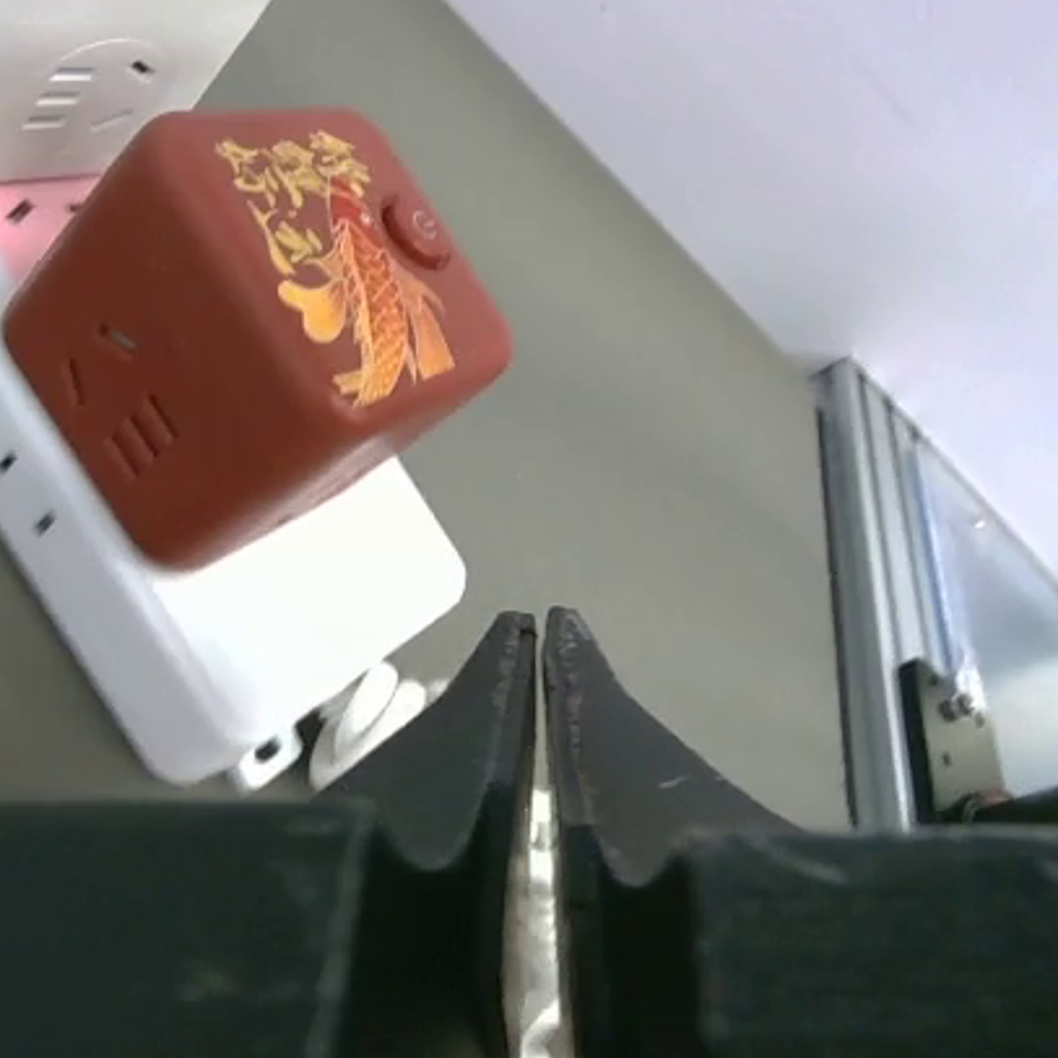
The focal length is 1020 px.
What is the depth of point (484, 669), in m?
0.116
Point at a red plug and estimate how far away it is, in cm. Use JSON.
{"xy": [261, 331], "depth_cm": 14.7}
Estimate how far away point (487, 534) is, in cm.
29.9
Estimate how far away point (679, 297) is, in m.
0.478
